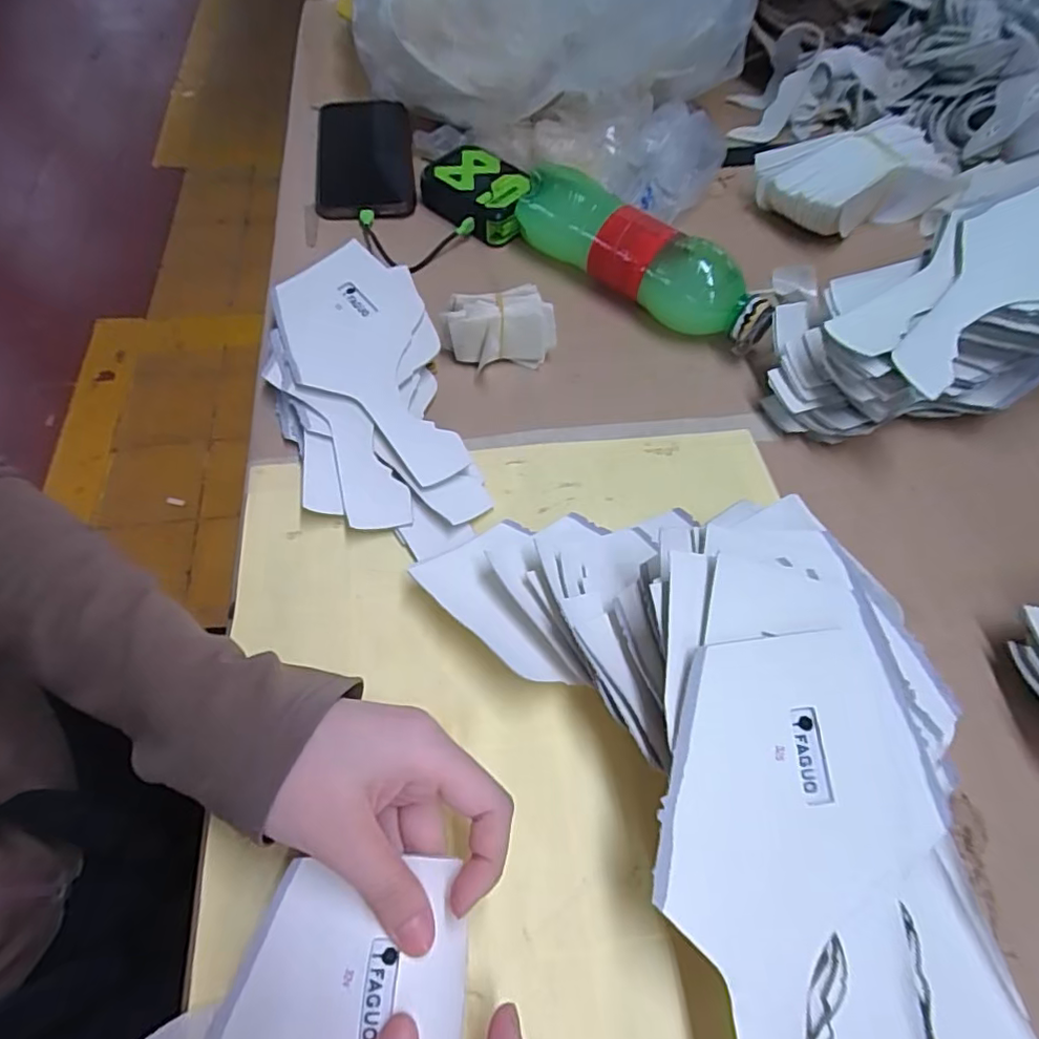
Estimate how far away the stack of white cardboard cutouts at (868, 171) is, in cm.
51.1
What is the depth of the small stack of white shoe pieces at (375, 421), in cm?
38.2
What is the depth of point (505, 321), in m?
0.393
